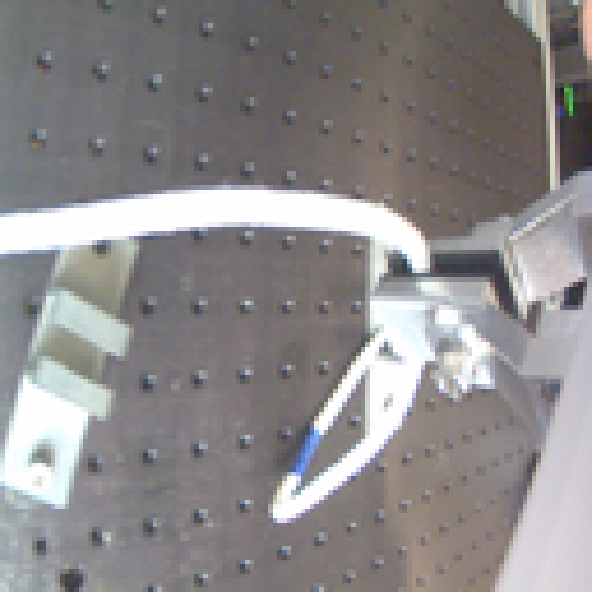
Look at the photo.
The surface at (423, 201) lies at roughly 0.33m from the camera.
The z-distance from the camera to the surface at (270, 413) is 0.25m.
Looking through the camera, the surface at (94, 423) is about 0.20m away.
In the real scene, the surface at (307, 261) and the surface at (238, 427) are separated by 0.08m, point to point.
